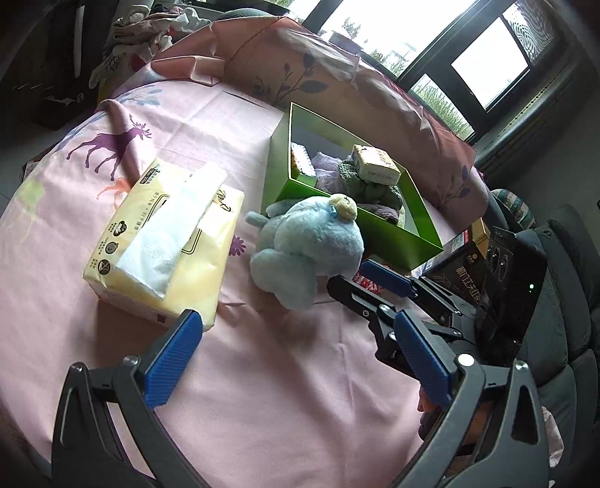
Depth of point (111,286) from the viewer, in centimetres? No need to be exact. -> Around 9 centimetres.
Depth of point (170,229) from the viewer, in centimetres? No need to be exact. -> Around 12 centimetres.
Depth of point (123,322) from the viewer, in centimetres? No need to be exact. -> Around 12 centimetres.
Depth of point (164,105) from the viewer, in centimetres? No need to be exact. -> Around 25 centimetres.
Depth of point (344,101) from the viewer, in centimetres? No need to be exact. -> Around 47 centimetres.
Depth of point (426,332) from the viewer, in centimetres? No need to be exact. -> Around 8 centimetres.
